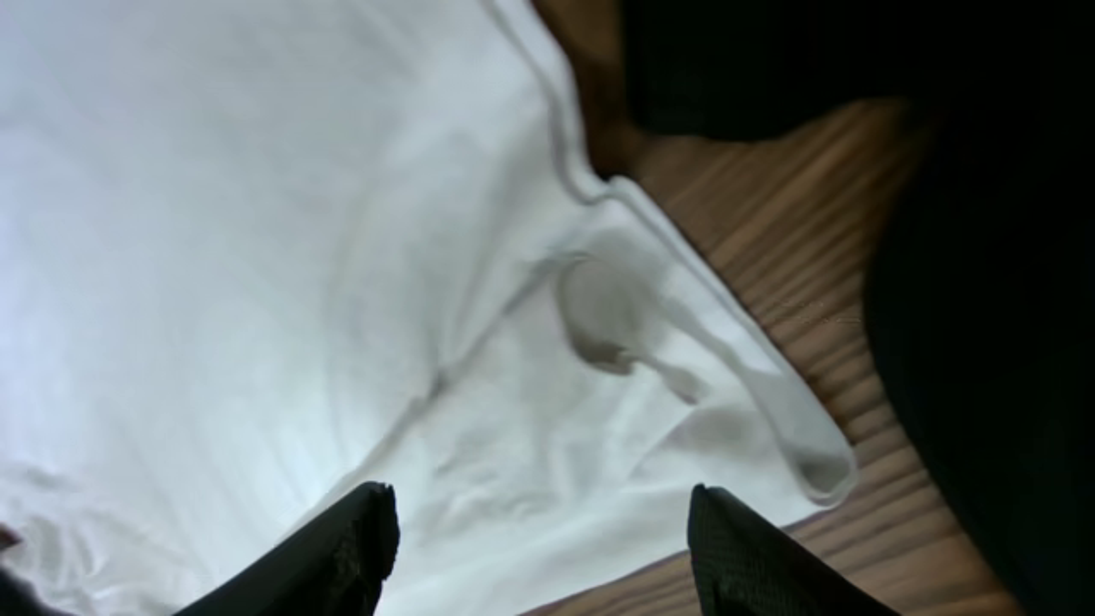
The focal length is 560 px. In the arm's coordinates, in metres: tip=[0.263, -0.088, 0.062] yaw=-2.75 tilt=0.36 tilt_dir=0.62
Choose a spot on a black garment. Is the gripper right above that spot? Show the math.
Black garment: at (743, 65)
Going straight down, the gripper lands at: (635, 308)
Error right in the image ~ 0.019 m
Error up in the image ~ 0.066 m
Image right, in the arm's axes = (cos(yaw), sin(yaw)) = (cos(-2.75), sin(-2.75)) = (-0.924, -0.382)
Image up, in the arm's axes = (-sin(yaw), cos(yaw)) = (0.382, -0.924)
Move = error right * image right + error up * image up = 0.019 * (-0.924, -0.382) + 0.066 * (0.382, -0.924) = (0.008, -0.068) m
Goal = tip + move = (0.263, -0.088) + (0.008, -0.068) = (0.271, -0.156) m
Length of the move = sqrt(0.008**2 + (-0.068)**2) = 0.068 m
Lined up (within 0.02 m)? 0.068 >= 0.02, so no
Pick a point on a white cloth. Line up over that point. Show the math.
White cloth: at (305, 197)
Going straight down, the gripper lands at: (635, 308)
Error right in the image ~ -0.111 m
Error up in the image ~ 0.019 m
Image right, in the arm's axes = (cos(yaw), sin(yaw)) = (cos(-2.75), sin(-2.75)) = (-0.924, -0.382)
Image up, in the arm's axes = (-sin(yaw), cos(yaw)) = (0.382, -0.924)
Move = error right * image right + error up * image up = -0.111 * (-0.924, -0.382) + 0.019 * (0.382, -0.924) = (0.110, 0.025) m
Goal = tip + move = (0.263, -0.088) + (0.110, 0.025) = (0.373, -0.063) m
Length of the move = sqrt(0.110**2 + 0.025**2) = 0.113 m
Lined up before the move (within 0.02 m)? 0.113 >= 0.02, so no
